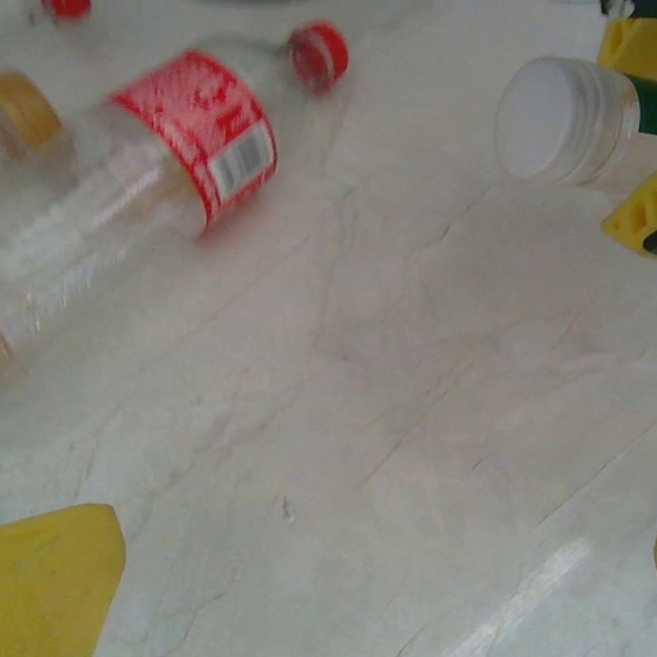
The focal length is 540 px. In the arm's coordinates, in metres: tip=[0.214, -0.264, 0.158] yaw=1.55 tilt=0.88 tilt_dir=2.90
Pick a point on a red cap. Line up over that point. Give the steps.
Red cap: at (320, 58)
Where the gripper would land: (298, 546)
Error right in the picture ≈ -0.006 m, after correcting for the viewing angle (in raw pixels, the point is right of the landing spot)
Error up in the picture ≈ 0.229 m
Picture right, in the arm's axes = (cos(yaw), sin(yaw)) = (cos(1.55), sin(1.55)) = (0.021, 1.000)
Picture up, in the arm's axes = (-sin(yaw), cos(yaw)) = (-1.000, 0.021)
Move = error right · picture right + error up · picture up = -0.006 · (0.021, 1.000) + 0.229 · (-1.000, 0.021) = (-0.229, -0.001) m
Goal = tip + move = (0.214, -0.264) + (-0.229, -0.001) = (-0.015, -0.265) m
Distance to move = √((-0.229)² + (-0.001)²) = 0.229 m
Lined up to begin with (within 0.02 m)? 0.229 ≥ 0.02, so no
